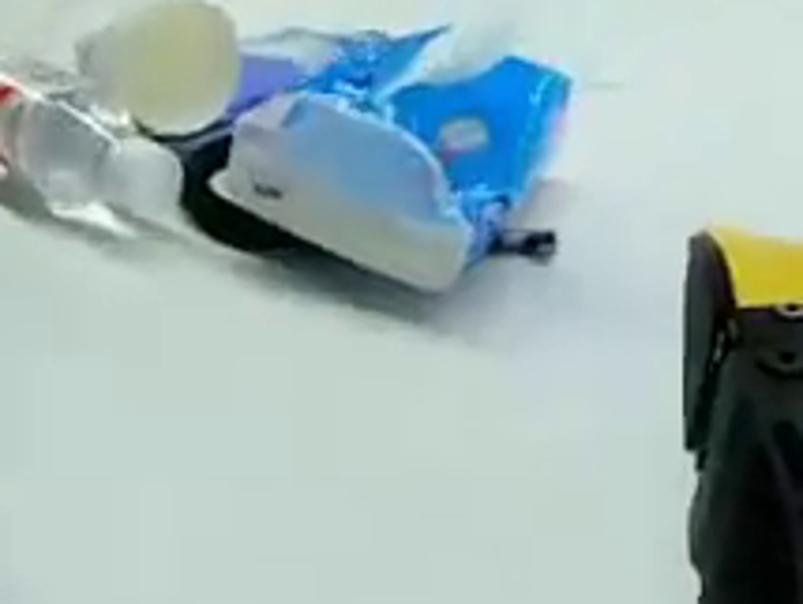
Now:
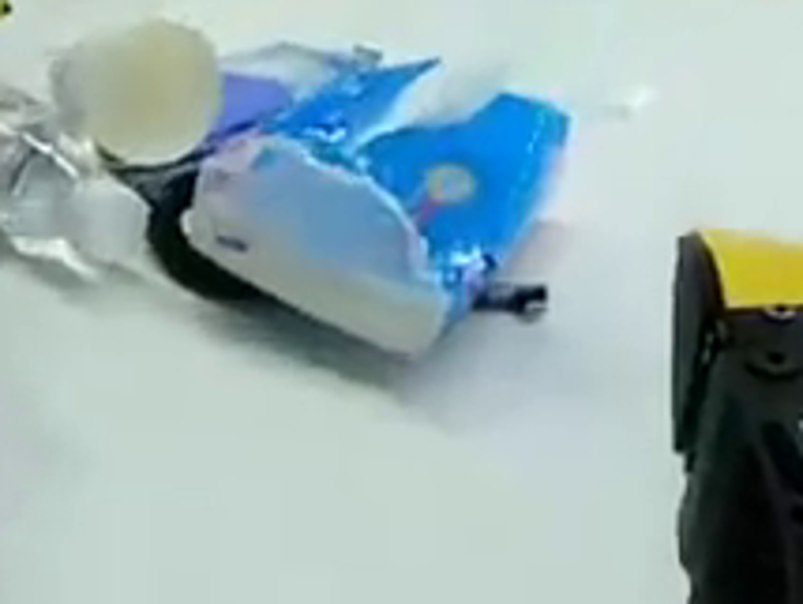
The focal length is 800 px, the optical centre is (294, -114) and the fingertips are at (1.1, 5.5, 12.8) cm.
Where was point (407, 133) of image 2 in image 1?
[425, 87]
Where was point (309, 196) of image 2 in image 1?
[342, 144]
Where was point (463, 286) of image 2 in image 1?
[482, 225]
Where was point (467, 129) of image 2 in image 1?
[477, 86]
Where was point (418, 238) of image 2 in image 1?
[443, 178]
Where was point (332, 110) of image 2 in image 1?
[354, 71]
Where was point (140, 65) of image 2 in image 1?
[164, 41]
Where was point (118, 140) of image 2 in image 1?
[147, 111]
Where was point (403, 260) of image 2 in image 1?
[430, 199]
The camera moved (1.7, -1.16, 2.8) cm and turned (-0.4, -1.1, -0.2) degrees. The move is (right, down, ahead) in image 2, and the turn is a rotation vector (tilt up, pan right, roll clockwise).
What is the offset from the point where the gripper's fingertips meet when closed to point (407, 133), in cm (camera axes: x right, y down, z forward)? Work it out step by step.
Match in image 1: (425, 87)
Lens distortion: small
With the camera's turn undone = (425, 87) rotated by (0.4, 1.1, 0.2) degrees = (440, 82)
Disparity in y = 82 - 133 = -51 px
Pixels from centre = 82 - (-114) = 196 px
Depth = (focal length · move down - pixels from centre · move ahead) / disparity = (800 · (-1.16) - 196 · 2.8) / (-51) = (-928 - 548.8) / (-51) = -1476.8 / (-51) = 29.0 cm
Right of the camera ≈ 4.2 cm
Down from the camera ≈ 9.3 cm
Offset = (right, down, depth) - fingertips = (4.2, 9.3, 29.0) - (1.1, 5.5, 12.8) = (3.1, 3.8, 16.2) cm
Between the fingers? no
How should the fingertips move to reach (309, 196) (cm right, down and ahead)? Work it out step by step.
Match in image 1: (342, 144)
Lens distortion: too large to triangulate
Depth ≈ 25.1 cm
Right of the camera ≈ 0.5 cm
Down from the camera ≈ 10.3 cm
Offset = (right, down, depth) - fingertips = (0.5, 10.3, 25.1) - (1.1, 5.5, 12.8) = (-0.6, 4.8, 12.3) cm
Between the fingers? no
